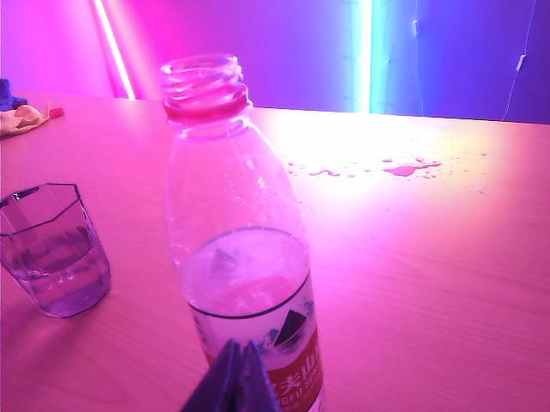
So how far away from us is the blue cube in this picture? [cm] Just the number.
Not in the image

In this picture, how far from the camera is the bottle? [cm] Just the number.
16.6

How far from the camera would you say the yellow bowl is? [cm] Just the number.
Not in the image

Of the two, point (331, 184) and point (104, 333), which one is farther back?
point (331, 184)

